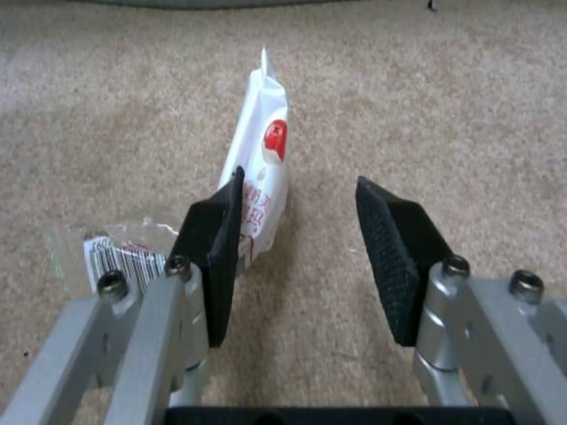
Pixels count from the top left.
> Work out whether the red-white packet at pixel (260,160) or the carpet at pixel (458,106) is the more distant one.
carpet
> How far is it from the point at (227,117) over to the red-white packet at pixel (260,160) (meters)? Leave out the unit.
0.118
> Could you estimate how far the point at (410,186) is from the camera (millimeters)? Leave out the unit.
196
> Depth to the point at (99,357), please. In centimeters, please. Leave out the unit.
7.0
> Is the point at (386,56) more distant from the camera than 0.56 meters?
no
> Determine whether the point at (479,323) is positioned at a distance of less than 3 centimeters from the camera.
no
